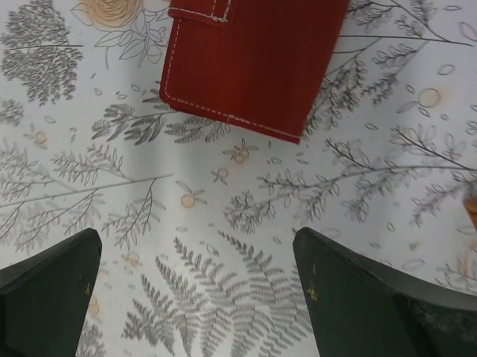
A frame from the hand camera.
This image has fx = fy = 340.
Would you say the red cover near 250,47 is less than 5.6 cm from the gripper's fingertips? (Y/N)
N.
